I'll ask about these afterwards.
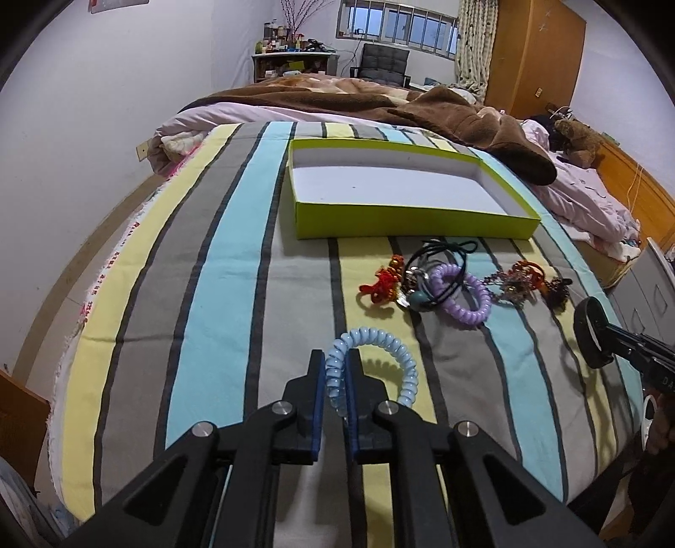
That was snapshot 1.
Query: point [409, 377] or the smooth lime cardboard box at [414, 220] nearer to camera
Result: point [409, 377]
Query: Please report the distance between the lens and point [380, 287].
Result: about 16.4 centimeters
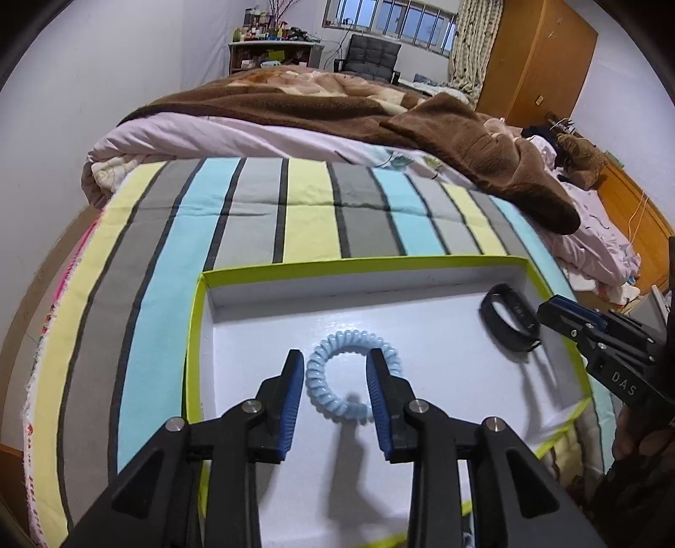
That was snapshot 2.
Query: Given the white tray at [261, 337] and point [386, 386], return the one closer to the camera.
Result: point [386, 386]
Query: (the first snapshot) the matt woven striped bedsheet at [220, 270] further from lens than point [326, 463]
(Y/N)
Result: Y
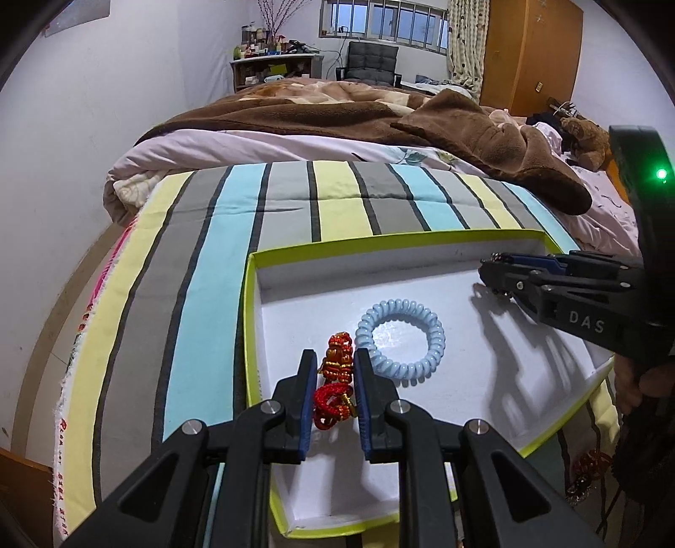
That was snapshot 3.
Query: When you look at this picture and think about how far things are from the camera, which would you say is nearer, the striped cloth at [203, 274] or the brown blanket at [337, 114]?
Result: the striped cloth
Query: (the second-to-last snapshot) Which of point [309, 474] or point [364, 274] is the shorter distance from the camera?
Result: point [309, 474]
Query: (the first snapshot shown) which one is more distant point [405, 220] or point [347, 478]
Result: point [405, 220]
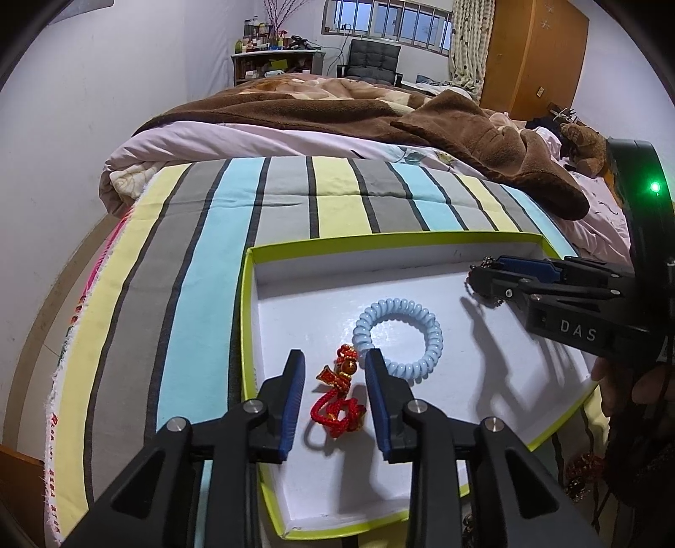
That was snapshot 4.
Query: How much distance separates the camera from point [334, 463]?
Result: about 10.7 centimeters
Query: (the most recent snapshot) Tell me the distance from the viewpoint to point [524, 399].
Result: about 13.1 centimeters
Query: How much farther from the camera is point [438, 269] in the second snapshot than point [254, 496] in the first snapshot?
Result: 13.8 centimeters
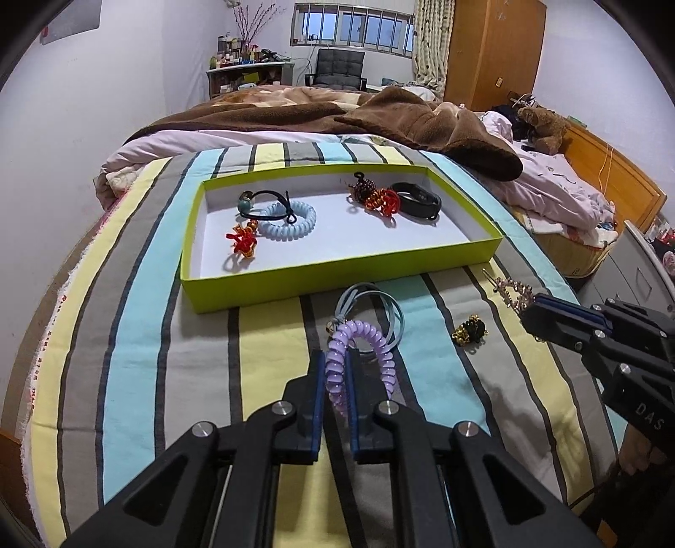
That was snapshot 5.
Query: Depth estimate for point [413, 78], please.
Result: about 184.4 centimeters
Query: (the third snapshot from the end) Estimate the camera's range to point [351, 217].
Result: about 23.0 centimeters
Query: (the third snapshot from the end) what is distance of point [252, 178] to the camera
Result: about 26.8 centimeters
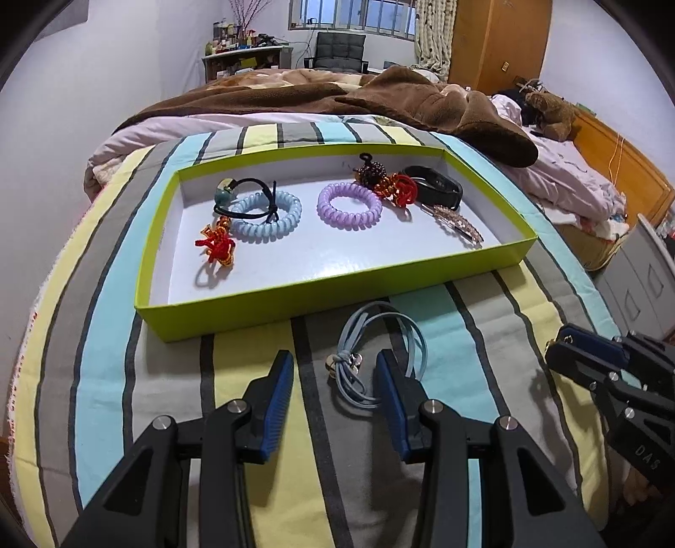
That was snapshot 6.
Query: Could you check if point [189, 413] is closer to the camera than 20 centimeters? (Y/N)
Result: Y
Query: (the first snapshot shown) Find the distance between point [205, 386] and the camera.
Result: about 12.5 centimeters
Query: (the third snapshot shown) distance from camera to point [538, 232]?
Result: about 19.7 centimeters
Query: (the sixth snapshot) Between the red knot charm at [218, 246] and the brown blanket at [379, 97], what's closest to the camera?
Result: the red knot charm
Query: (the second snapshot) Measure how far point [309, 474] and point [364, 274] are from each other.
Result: about 12.4 centimeters
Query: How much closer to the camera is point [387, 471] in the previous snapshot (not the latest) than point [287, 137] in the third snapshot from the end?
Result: 30.8 centimeters
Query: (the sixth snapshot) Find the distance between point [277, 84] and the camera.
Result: about 65.0 centimeters
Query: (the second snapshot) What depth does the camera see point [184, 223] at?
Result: about 19.4 centimeters
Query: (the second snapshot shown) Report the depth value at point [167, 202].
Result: about 20.5 centimeters
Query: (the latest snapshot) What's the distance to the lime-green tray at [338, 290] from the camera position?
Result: about 13.0 centimeters
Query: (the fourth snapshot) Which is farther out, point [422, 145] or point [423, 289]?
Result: point [422, 145]
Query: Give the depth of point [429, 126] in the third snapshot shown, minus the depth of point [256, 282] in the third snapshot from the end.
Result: 33.4 centimeters
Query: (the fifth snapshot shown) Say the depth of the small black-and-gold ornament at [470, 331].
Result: about 17.1 centimeters
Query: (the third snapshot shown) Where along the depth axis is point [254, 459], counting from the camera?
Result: about 5.1 centimeters
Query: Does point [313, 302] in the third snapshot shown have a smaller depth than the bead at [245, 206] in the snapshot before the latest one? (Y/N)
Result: Y
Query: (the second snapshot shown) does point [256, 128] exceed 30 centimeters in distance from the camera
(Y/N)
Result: Y
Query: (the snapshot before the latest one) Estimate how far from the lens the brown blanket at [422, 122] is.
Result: about 58.9 centimeters
